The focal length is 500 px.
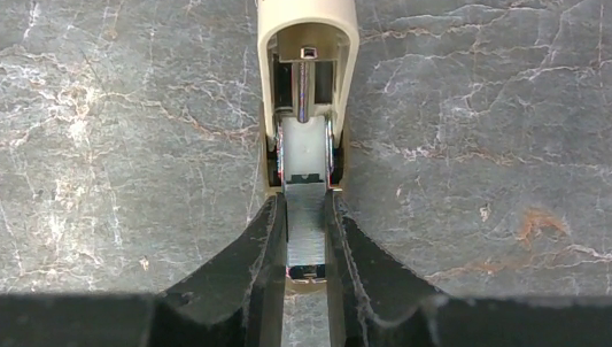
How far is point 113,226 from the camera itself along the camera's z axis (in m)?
0.174

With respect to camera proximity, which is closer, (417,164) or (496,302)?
(496,302)

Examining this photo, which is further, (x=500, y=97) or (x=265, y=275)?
(x=500, y=97)

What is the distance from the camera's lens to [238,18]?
166 millimetres

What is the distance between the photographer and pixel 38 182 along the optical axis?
6.70 inches

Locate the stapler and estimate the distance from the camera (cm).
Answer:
[307,10], 9.8 cm

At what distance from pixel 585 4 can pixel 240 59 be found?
123 mm

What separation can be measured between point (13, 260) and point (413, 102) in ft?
0.491

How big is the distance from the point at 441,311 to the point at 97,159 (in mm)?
159

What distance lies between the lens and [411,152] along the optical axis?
0.575 feet

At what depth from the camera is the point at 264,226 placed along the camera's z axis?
116 millimetres

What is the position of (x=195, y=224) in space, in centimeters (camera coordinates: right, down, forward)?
(-3.8, 1.8, 17.5)

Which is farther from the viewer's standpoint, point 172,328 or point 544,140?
point 544,140

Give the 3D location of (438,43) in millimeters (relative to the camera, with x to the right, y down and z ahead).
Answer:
(46, -45, 170)

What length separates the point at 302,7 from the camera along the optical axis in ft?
0.324

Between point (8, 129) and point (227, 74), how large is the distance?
0.076 metres

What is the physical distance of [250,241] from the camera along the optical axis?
0.345 feet

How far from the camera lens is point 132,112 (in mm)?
168
